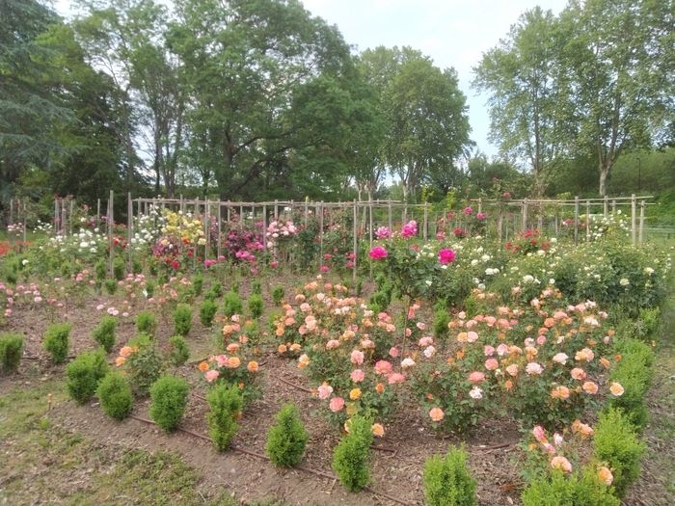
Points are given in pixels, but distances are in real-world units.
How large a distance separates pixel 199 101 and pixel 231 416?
832 inches

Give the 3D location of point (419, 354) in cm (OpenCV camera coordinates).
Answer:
(75, 92, 441)

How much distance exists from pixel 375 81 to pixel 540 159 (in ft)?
44.0

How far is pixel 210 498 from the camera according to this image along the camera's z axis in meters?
2.57

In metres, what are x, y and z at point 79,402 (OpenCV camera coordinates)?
(-1.92, 1.11, 3.60)

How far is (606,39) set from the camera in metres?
23.6

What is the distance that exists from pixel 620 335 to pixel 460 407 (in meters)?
3.16

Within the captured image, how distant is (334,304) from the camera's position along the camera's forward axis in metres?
4.38

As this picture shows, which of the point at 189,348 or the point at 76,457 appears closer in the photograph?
the point at 76,457

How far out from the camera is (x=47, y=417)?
3479mm

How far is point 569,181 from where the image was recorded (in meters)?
35.1

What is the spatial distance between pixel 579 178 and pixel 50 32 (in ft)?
109

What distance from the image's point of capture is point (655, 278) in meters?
5.92

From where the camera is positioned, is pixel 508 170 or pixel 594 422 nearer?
pixel 594 422

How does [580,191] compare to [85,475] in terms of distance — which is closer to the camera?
[85,475]

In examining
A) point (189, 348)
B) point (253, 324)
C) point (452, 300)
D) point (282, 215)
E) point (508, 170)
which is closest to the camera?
point (253, 324)

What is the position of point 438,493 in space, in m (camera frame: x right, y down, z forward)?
(0.46, 1.09, 2.19)

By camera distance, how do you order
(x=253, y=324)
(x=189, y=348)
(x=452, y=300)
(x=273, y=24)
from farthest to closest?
(x=273, y=24) → (x=452, y=300) → (x=189, y=348) → (x=253, y=324)

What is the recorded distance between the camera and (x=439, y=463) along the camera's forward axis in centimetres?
225

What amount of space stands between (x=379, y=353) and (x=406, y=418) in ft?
3.30

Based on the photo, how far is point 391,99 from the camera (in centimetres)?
3353

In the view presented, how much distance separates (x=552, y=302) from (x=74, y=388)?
478cm

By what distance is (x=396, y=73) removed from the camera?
117 ft
